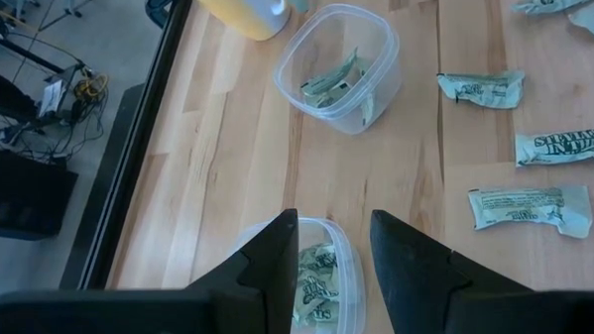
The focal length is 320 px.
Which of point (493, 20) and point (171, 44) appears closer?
point (493, 20)

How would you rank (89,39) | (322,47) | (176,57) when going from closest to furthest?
(322,47)
(176,57)
(89,39)

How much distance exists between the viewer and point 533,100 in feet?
0.662

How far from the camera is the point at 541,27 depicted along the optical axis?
21.5 cm

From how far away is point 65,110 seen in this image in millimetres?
2784

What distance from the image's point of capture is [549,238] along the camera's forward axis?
173mm

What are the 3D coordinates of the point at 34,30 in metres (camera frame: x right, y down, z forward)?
(-2.930, -1.526, 3.637)

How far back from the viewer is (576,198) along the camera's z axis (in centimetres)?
17.0

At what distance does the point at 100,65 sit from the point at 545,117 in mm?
3408

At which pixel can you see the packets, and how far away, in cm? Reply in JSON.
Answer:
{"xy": [567, 144], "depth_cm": 17.4}

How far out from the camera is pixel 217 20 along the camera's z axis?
441mm

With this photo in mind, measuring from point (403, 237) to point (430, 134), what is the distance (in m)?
0.169

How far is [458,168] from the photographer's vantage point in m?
0.212

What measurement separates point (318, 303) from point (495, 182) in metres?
0.137

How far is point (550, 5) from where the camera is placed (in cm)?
21.1

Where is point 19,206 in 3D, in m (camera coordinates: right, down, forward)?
(-1.809, 0.259, 2.125)

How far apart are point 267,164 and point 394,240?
22.9cm

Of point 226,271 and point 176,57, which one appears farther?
point 176,57
